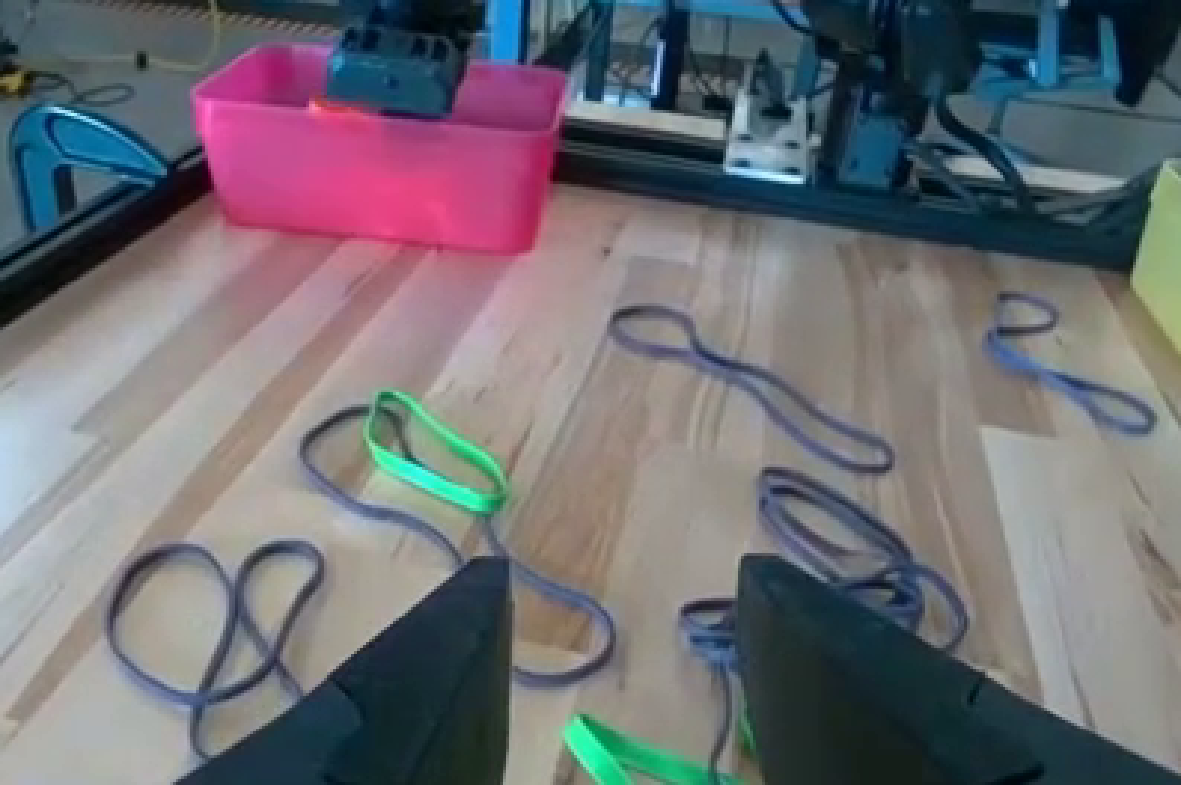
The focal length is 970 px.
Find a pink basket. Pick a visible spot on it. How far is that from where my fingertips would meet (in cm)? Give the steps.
Where the fingertips would meet: pixel (637, 605), depth: about 11.0 cm
Pink basket: pixel (319, 170), depth: about 48.1 cm
Ahead = object depth - fingertip depth = 48.1 - 11.0 = 37.1 cm
Right of the fingertips: about -12.4 cm
Down from the fingertips: about -15.2 cm
Distance = sqrt(ahead^2 + right^2 + down^2) = sqrt(37.1^2 + (-12.4)^2 + (-15.2)^2) = 42.0 cm
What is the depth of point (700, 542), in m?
0.324
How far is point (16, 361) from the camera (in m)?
0.382
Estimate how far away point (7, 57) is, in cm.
357.9
